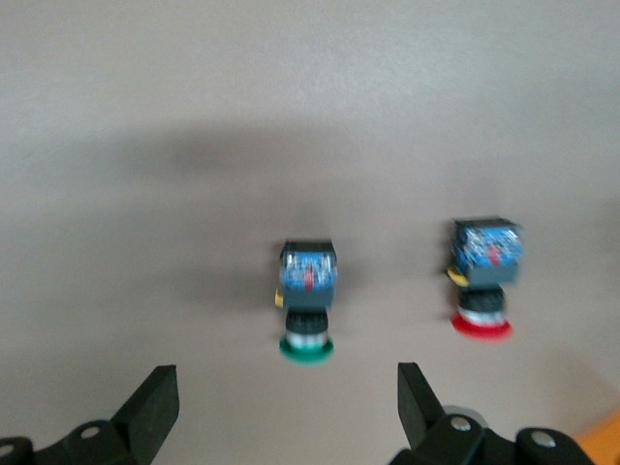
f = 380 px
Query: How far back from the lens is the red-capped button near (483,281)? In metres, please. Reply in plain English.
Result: Along the camera's viewing axis, the red-capped button near (483,281) is 0.235 m out.
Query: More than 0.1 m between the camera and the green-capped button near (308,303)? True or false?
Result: true
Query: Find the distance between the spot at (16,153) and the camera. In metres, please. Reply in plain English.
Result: Seen from the camera, the spot at (16,153) lies at a depth of 0.235 m.
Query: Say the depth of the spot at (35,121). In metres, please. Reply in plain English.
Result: The camera sees the spot at (35,121) at a depth of 0.229 m.
